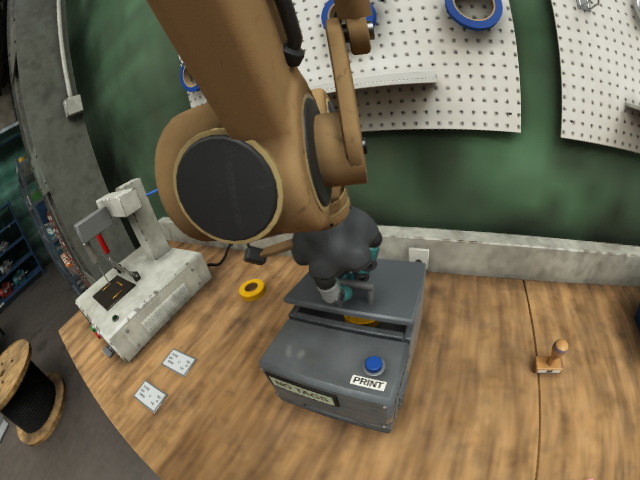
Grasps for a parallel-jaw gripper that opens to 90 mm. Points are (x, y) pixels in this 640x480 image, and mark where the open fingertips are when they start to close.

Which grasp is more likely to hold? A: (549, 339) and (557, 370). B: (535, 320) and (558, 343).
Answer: A

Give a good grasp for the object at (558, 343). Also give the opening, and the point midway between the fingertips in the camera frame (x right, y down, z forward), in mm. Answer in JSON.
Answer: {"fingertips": [[538, 352], [571, 355]], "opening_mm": 74, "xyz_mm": [403, 195, 301]}

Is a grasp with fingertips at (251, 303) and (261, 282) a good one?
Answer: Yes

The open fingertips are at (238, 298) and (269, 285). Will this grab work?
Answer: Yes

